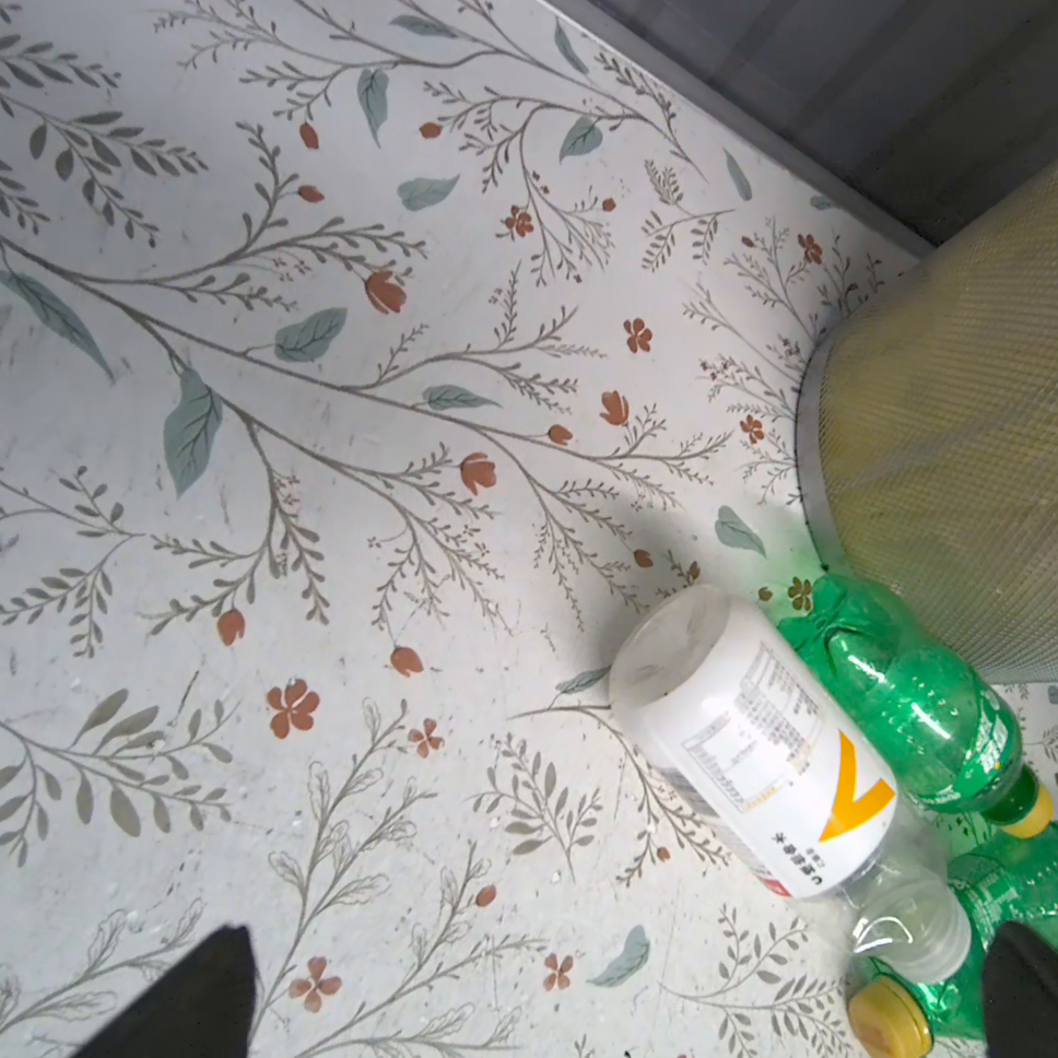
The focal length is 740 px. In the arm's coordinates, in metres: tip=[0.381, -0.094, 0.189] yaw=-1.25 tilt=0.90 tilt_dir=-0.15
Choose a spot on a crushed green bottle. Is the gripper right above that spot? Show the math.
Crushed green bottle: pixel (1047, 882)
Where the gripper would land: (342, 870)
Error right in the picture ≈ 0.312 m
Error up in the picture ≈ -0.017 m
Picture right, in the arm's axes = (cos(yaw), sin(yaw)) = (cos(-1.25), sin(-1.25)) = (0.315, -0.949)
Picture up, in the arm's axes = (-sin(yaw), cos(yaw)) = (0.949, 0.315)
Move = error right · picture right + error up · picture up = 0.312 · (0.315, -0.949) + (-0.017) · (0.949, 0.315) = (0.082, -0.301) m
New position = tip + move = (0.381, -0.094) + (0.082, -0.301) = (0.463, -0.395) m
Length of the move = √(0.082² + (-0.301)²) = 0.312 m
Lined up (within 0.02 m)? 0.312 ≥ 0.02, so no
